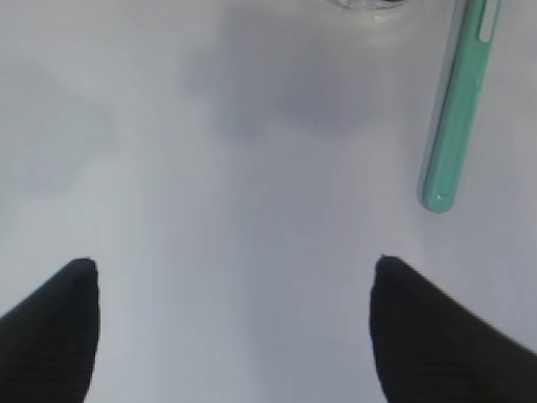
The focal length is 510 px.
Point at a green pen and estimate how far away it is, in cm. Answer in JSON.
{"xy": [461, 105], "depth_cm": 27.0}
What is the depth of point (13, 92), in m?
0.252
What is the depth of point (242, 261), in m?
0.266
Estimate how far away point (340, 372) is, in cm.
27.3
